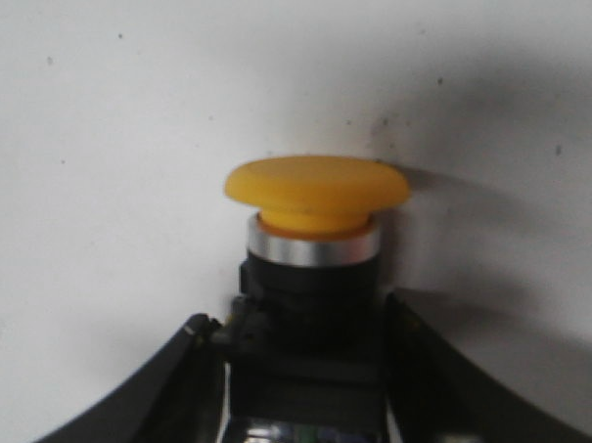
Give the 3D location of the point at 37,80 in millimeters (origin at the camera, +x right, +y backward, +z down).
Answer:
(-69, -129, -38)

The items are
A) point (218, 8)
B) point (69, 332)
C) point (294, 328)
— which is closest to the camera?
point (294, 328)

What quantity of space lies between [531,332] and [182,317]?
89 millimetres

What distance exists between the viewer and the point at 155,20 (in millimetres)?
118

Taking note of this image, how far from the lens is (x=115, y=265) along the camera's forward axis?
5.35 inches

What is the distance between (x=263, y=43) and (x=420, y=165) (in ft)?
0.152

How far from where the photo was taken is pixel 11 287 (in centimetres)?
14.6

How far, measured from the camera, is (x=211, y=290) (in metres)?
0.131

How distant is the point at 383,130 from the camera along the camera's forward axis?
111 millimetres

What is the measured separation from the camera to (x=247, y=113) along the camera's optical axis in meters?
0.118

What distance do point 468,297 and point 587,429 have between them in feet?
0.139

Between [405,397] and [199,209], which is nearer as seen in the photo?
[405,397]

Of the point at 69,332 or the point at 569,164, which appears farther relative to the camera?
the point at 69,332

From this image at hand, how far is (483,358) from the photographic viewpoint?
11.8 centimetres

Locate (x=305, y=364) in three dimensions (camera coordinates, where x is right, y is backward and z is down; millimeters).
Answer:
(2, -91, 27)

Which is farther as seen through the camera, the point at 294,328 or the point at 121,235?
the point at 121,235

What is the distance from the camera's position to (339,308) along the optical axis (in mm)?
92

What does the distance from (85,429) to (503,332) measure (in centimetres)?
9.1

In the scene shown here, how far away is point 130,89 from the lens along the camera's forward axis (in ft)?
0.405

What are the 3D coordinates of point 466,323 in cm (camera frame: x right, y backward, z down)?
(4.1, -11.7, 2.4)

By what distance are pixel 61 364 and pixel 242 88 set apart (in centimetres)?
10.1

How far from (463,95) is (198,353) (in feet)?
0.257

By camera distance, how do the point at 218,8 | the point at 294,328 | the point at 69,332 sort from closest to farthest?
the point at 294,328
the point at 218,8
the point at 69,332
